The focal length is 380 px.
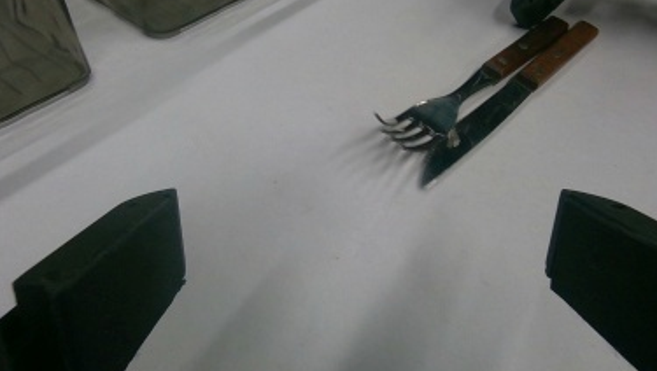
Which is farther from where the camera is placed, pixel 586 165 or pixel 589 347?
pixel 586 165

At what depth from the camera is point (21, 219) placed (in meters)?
0.130

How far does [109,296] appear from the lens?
0.063m

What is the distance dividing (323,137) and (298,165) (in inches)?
0.82

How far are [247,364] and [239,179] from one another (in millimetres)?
69

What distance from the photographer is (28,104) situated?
153mm

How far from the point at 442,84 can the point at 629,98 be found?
0.128m

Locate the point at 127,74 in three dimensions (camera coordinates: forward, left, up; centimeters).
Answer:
(17.8, 9.5, 5.3)

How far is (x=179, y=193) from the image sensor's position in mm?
146

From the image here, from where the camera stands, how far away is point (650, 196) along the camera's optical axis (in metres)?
0.187

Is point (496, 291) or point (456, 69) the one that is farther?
point (456, 69)

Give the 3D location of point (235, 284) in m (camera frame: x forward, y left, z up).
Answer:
(0.129, 0.031, -0.033)

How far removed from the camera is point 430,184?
0.554 feet

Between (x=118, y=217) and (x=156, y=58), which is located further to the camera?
(x=156, y=58)

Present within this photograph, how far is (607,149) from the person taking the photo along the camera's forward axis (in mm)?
203

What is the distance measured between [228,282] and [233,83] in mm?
102

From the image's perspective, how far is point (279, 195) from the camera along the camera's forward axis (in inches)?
6.02

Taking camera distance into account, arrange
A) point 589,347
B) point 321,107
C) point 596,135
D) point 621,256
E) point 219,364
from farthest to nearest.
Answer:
point 596,135, point 321,107, point 589,347, point 219,364, point 621,256

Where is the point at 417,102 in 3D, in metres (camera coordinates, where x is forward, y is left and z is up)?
(0.200, -0.047, 0.044)

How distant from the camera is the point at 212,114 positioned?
17.2 cm

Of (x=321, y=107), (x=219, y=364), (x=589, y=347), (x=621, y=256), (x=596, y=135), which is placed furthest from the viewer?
(x=596, y=135)

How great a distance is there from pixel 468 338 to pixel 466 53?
0.176m

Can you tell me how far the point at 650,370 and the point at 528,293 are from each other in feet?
0.273
